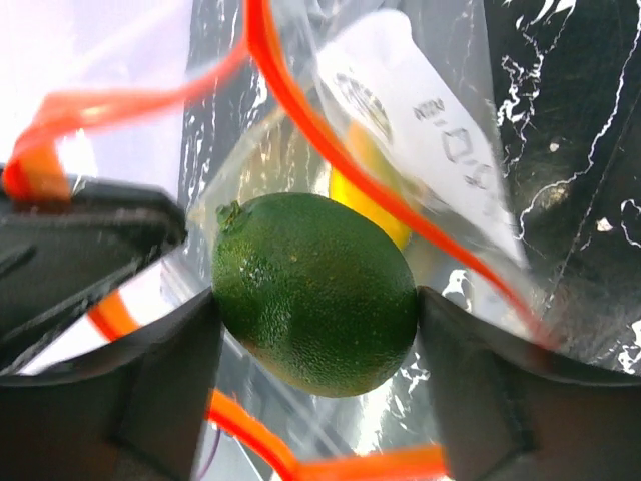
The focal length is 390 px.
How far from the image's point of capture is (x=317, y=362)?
0.118 m

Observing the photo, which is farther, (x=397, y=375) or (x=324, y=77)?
(x=324, y=77)

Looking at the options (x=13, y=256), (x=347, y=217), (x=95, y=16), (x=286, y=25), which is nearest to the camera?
(x=13, y=256)

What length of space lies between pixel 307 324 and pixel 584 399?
7.3 centimetres

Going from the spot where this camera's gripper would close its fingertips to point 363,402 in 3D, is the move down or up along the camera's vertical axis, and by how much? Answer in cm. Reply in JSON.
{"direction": "down", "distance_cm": 11.8}

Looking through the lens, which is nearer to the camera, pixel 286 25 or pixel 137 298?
pixel 286 25

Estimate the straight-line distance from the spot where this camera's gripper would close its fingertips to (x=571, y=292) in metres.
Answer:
0.148

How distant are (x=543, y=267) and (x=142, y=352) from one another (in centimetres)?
21.2

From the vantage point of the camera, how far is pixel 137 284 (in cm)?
75.5

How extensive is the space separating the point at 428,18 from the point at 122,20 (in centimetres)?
50.4

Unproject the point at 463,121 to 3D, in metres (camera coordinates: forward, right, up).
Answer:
(0.253, 0.090, 0.080)

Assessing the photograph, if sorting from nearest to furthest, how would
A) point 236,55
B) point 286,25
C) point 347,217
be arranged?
point 347,217, point 286,25, point 236,55

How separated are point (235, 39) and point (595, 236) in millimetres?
449

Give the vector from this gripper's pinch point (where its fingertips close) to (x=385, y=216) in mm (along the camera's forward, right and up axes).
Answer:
(123, 44, 39)

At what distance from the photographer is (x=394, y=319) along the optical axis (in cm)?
12.2

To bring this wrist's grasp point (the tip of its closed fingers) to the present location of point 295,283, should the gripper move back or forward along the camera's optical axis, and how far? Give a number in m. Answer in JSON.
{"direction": "back", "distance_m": 0.037}

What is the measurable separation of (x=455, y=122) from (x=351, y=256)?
0.180 m

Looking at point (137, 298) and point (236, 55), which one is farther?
point (137, 298)

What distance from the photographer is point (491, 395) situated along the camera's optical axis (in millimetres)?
82

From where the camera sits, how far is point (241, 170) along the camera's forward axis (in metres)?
0.486

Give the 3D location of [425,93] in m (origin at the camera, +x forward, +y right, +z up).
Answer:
(0.273, 0.070, 0.106)

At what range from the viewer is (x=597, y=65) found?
19.4cm

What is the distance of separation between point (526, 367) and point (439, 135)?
221mm

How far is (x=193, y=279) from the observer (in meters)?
0.636

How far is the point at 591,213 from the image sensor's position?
20.0 cm

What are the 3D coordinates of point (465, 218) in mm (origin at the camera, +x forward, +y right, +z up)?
(256, 92, 17)

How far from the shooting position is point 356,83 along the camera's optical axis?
0.324m
